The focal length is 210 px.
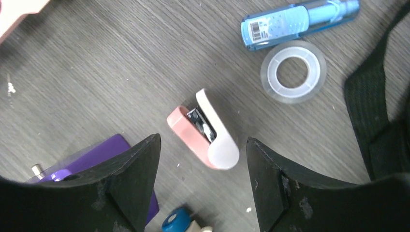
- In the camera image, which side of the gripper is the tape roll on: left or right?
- Right.
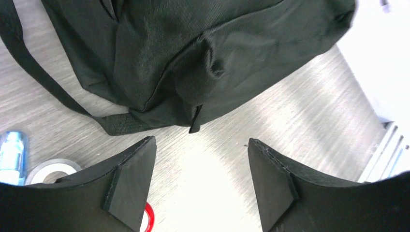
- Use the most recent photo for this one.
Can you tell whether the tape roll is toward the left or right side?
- Left.
